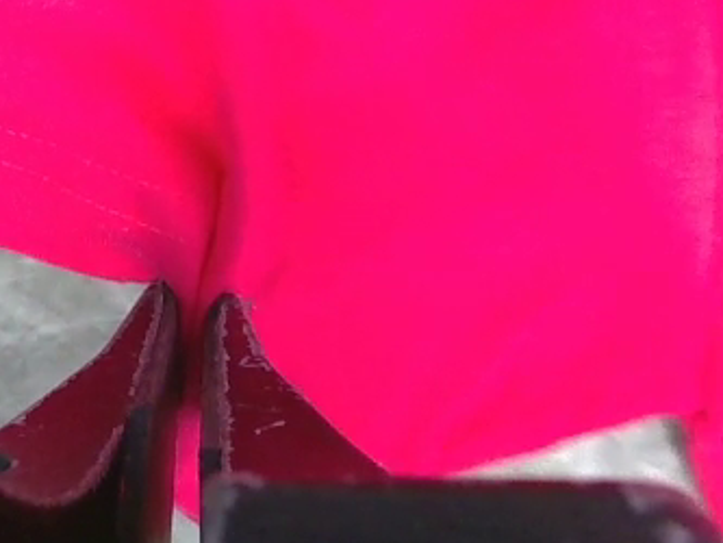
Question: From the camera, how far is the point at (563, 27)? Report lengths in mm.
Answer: 149 mm

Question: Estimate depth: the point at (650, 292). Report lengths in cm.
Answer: 17.2 cm

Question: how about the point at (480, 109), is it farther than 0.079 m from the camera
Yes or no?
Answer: Yes

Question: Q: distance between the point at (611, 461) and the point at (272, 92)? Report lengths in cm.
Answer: 10.9 cm

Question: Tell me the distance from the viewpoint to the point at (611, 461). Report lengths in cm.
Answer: 19.2 cm

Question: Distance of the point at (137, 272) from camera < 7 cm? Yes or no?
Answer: No

